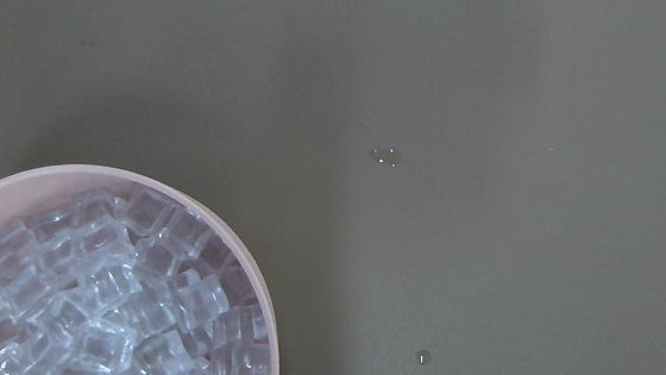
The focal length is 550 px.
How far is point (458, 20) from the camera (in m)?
0.372
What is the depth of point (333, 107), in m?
0.370
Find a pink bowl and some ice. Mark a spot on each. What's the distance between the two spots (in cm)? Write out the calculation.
Pink bowl: at (29, 193), depth ≈ 29.7 cm
Ice: at (145, 212), depth ≈ 31.1 cm
Difference in the image plane ≈ 5.9 cm
Depth difference = 31.1 − 29.7 = 1.4 cm
Straight-line distance = √(difference in the image plane² + depth difference²) = √(5.9² + 1.4²) = 6.1 cm
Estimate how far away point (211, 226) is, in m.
0.303
